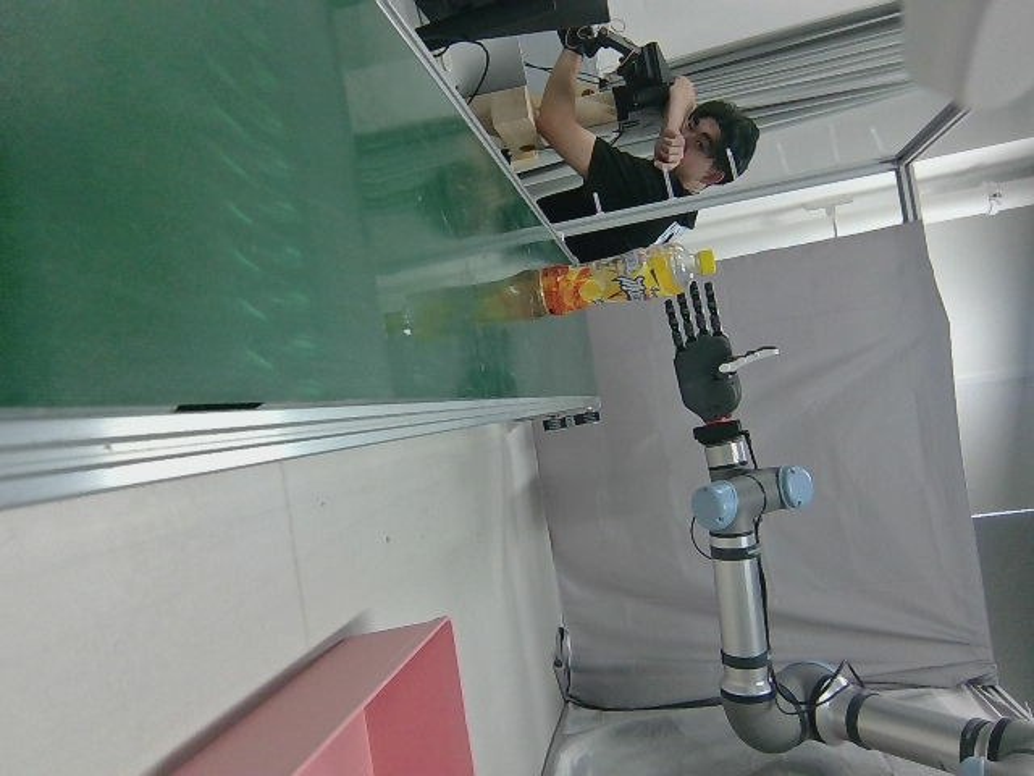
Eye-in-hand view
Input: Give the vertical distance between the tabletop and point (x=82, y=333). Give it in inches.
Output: 0.0
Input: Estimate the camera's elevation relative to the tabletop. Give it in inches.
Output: 5.3
